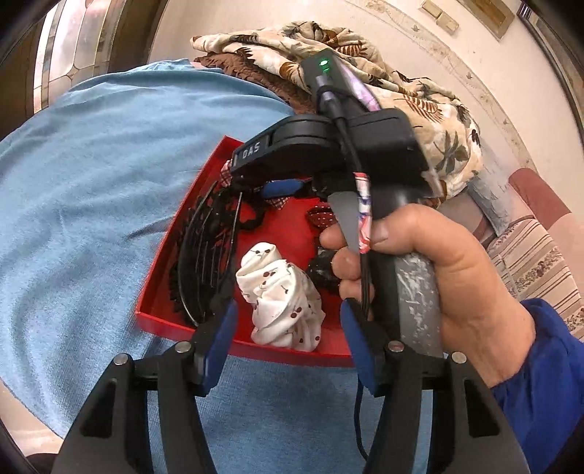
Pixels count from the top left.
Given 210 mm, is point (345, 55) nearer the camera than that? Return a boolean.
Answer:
False
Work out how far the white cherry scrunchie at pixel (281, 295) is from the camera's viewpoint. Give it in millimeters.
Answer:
123 mm.
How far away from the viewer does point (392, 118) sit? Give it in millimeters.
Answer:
81 mm.
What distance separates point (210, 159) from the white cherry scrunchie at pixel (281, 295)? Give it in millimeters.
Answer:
162 mm.
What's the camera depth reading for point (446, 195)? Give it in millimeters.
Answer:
572 mm.
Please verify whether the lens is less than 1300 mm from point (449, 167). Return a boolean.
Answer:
True
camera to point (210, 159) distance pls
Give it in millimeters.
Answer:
207 mm.
